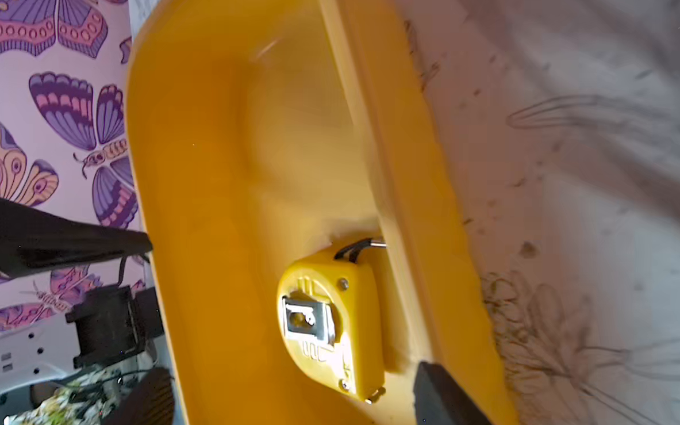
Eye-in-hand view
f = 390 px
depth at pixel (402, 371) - 179 mm.
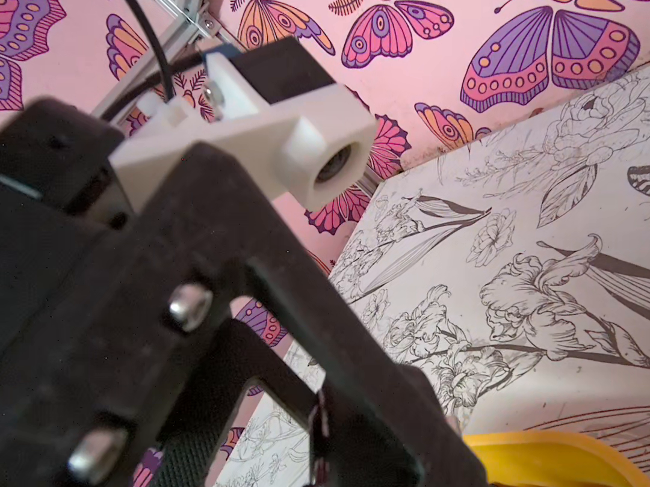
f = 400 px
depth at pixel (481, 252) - 386 mm.
